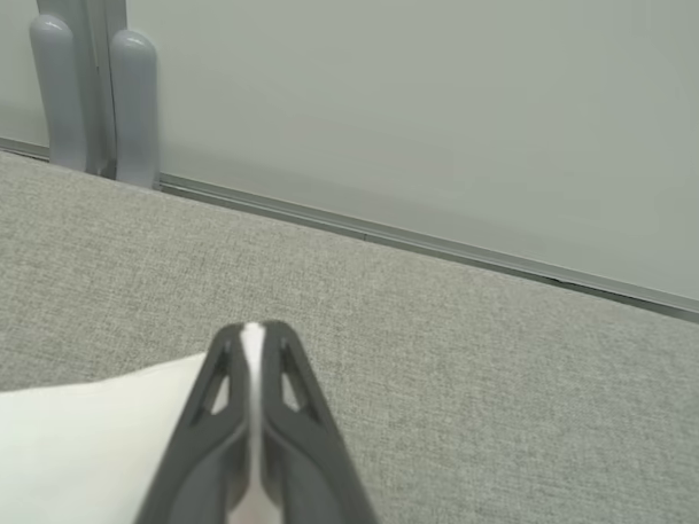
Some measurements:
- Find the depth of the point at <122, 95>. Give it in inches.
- Depth: 19.5 in.
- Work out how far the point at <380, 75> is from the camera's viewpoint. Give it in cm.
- It's 47.5 cm away.
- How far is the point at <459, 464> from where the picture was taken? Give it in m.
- Close to 0.185 m.
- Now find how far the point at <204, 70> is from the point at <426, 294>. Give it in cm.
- That's roughly 33.9 cm.
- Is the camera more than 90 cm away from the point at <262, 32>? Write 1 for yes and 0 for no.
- 0
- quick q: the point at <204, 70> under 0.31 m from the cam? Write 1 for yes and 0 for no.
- 0
